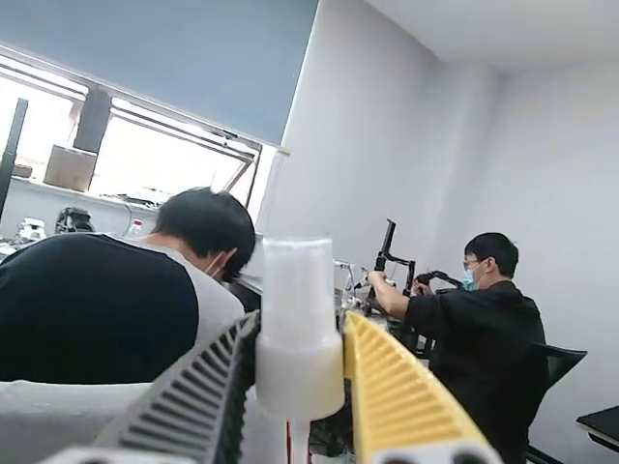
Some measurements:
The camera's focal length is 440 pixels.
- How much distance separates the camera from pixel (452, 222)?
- About 2.85 m.
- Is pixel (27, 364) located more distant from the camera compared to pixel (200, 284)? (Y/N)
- N
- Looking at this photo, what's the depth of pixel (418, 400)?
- That's 0.09 m.
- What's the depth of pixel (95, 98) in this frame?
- Roughly 2.12 m from the viewpoint.
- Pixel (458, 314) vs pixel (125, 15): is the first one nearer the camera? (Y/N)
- Y
